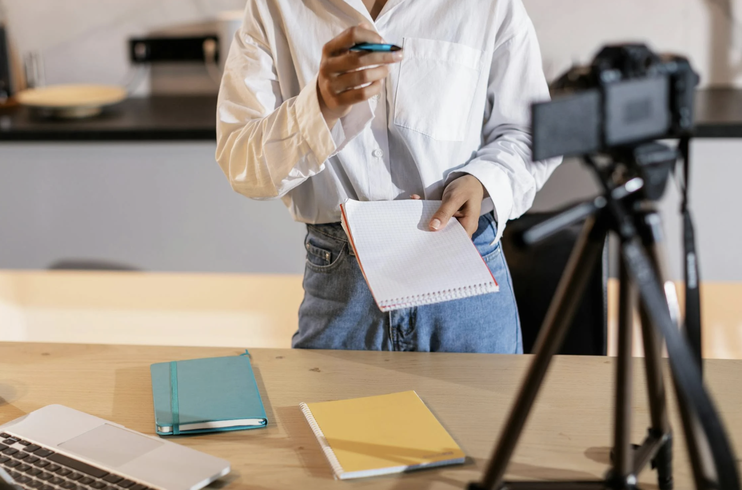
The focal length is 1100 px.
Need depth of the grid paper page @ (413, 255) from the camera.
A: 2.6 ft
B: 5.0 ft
B: 5.0 ft
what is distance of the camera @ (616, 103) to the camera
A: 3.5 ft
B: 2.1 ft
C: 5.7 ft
A: 3.5 ft
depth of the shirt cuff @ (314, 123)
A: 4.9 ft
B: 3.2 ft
A: 4.9 ft
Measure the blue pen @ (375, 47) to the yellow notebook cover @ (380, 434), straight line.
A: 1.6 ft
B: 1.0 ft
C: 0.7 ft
A: 1.6 ft
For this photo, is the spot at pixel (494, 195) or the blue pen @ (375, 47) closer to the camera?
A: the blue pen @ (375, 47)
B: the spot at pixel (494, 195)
A: the blue pen @ (375, 47)
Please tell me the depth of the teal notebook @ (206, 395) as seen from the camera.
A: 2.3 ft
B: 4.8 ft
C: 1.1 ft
B: 4.8 ft
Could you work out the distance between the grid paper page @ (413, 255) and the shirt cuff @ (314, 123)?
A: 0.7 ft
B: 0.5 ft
A: 0.7 ft
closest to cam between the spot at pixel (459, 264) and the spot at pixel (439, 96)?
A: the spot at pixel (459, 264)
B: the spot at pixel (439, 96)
A: the spot at pixel (459, 264)
